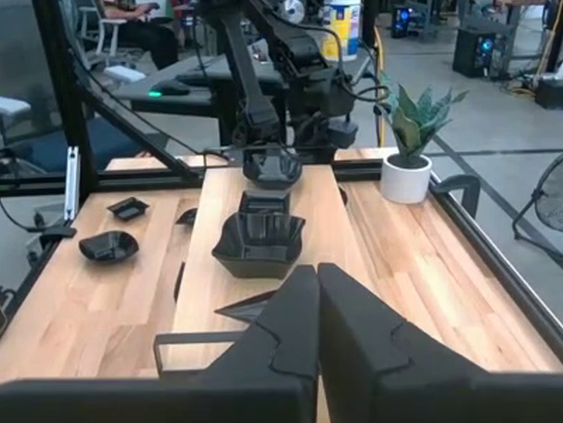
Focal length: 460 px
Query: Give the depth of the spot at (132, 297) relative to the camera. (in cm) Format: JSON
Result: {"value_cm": 67}
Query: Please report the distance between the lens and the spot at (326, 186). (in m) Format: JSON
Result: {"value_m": 0.66}
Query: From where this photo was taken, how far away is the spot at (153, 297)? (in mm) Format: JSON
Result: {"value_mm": 673}
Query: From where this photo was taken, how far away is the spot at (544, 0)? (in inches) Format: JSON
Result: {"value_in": 166}
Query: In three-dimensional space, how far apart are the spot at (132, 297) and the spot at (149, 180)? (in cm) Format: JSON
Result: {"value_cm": 37}
